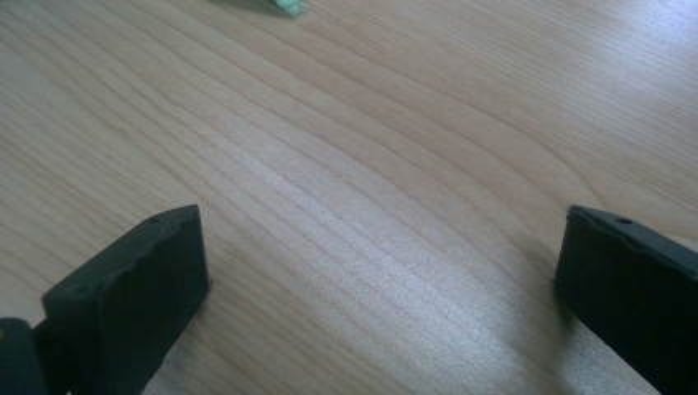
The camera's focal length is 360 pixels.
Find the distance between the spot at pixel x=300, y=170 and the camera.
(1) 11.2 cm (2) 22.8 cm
(1) 11.2 cm
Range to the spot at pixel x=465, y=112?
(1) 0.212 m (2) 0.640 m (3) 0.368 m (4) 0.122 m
(4) 0.122 m
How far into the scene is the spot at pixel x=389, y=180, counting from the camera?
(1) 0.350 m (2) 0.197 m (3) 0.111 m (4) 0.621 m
(3) 0.111 m
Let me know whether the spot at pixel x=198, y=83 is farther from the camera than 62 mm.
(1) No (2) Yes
(2) Yes
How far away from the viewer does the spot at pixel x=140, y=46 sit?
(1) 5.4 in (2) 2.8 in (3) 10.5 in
(1) 5.4 in
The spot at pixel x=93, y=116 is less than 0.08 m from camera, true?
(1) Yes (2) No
(2) No
